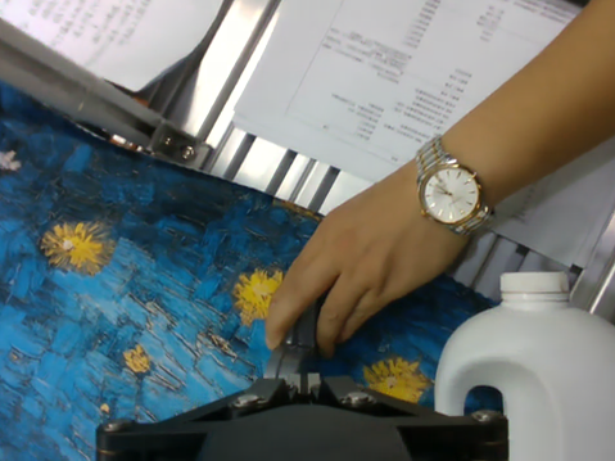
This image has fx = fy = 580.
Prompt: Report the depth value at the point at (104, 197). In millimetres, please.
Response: 513

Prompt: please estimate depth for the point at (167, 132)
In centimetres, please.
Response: 47.9

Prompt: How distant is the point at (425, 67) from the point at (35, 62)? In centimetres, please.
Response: 28.7

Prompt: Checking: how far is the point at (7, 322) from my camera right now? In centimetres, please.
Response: 51.5

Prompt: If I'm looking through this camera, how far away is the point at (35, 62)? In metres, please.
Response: 0.328

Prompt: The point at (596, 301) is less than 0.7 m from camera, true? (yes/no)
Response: Yes

